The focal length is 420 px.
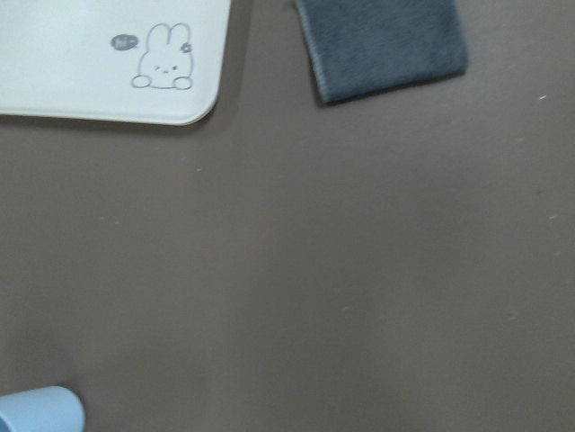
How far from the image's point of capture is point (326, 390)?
0.33 m

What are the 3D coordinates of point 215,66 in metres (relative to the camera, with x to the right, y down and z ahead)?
(-0.066, -0.134, 0.375)

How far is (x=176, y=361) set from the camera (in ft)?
1.16

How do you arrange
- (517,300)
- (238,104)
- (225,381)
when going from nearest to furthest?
(517,300)
(225,381)
(238,104)

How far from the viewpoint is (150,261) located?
0.37 metres

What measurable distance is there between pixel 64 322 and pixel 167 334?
0.330 ft

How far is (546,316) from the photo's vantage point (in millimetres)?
311

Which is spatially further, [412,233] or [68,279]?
[68,279]

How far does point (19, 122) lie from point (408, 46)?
372 millimetres

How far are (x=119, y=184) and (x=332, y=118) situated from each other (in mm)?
202

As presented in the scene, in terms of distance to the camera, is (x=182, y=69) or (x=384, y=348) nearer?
(x=384, y=348)

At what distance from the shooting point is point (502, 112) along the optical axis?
1.089ft

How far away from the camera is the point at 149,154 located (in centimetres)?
38.0

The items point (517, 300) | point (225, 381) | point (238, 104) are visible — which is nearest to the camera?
point (517, 300)

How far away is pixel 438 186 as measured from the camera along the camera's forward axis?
0.33 m

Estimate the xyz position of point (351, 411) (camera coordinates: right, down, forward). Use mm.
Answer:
(49, 154, 325)

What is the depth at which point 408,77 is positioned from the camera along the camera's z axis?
1.110ft

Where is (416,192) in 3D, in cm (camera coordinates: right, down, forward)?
(10.4, -1.8, 33.7)

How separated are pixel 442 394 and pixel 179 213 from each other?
26.0 centimetres

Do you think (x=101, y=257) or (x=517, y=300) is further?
(x=101, y=257)

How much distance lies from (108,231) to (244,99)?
0.17 m

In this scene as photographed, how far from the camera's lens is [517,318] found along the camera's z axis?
1.031 feet

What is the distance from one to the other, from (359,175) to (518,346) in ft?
0.58
